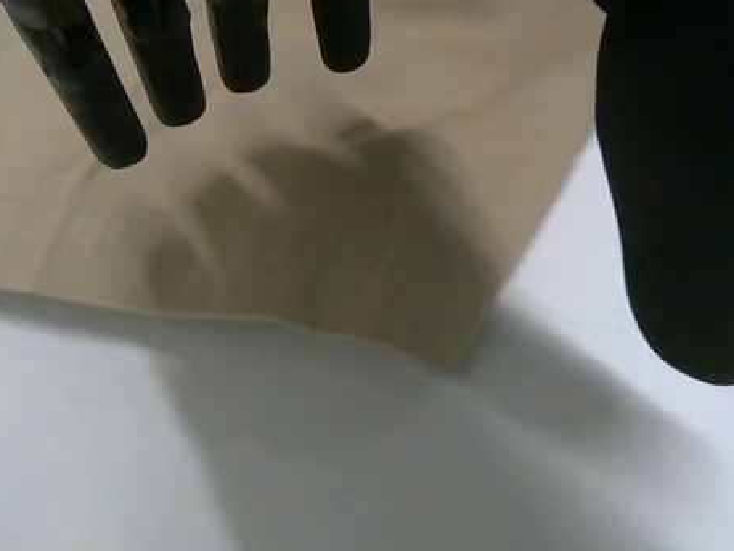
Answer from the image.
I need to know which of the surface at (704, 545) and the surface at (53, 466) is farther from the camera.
The surface at (53, 466)
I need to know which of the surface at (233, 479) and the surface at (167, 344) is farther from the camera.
The surface at (167, 344)
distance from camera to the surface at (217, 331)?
7.9 in
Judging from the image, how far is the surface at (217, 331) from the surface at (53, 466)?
2.4 in
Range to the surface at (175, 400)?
7.4 in
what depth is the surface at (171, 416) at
7.3 in
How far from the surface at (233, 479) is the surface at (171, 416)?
1.2 in
